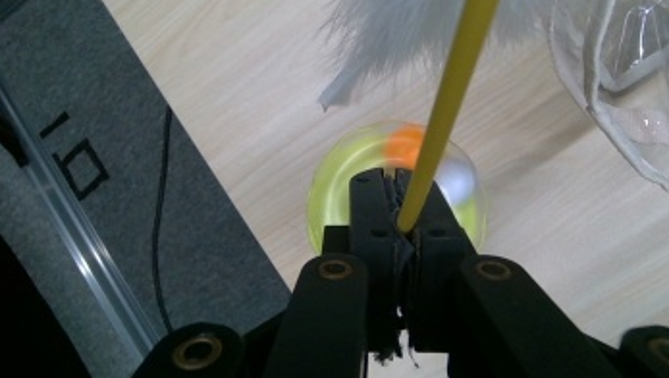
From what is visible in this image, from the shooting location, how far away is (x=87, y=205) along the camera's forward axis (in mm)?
1094

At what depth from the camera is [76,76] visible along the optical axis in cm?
108.2

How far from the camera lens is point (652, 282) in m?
0.30

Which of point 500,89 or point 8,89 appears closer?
point 500,89

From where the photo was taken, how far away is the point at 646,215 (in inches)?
11.72

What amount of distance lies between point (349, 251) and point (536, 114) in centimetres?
27.1

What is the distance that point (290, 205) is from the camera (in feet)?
1.14

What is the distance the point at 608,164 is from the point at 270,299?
84.2 cm

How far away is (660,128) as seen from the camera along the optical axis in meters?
0.23

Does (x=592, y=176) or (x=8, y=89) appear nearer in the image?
(x=592, y=176)

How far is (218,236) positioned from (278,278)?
0.18 metres

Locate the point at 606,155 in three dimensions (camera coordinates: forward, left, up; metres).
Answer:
(0.301, -0.203, 0.025)

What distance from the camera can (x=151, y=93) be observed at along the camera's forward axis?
1.04m

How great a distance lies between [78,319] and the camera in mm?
1120

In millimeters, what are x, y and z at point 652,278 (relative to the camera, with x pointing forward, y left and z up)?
(299, -237, -67)

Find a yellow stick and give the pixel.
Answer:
[455, 76]

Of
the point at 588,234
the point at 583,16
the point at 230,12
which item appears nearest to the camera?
the point at 583,16

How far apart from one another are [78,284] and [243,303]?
45.5cm
